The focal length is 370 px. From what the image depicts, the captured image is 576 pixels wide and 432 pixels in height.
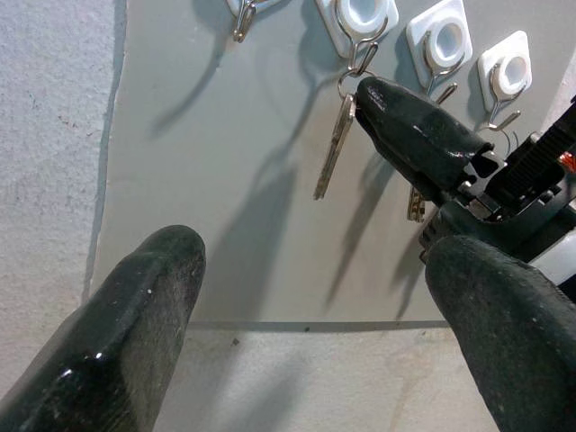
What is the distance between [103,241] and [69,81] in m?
0.07

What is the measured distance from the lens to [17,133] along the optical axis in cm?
15.5

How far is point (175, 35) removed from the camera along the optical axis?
166 mm

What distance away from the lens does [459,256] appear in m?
0.09

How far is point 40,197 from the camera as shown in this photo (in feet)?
0.54

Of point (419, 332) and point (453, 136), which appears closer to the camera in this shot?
point (453, 136)

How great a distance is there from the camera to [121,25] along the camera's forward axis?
0.518ft

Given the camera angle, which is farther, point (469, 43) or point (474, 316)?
point (469, 43)

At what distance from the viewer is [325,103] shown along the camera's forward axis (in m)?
0.21

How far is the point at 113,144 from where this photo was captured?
6.66 inches

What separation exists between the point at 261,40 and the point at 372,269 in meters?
0.16

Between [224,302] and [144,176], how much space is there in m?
0.09

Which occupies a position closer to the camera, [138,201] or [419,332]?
[138,201]

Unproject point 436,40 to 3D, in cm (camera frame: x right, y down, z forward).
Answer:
(8.2, -10.2, 21.4)

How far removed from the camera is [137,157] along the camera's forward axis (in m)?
0.17

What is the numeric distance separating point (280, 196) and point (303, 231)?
29mm

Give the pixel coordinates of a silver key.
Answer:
(333, 148)

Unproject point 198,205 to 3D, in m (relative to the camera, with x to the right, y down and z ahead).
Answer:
(-0.050, -0.005, 0.193)
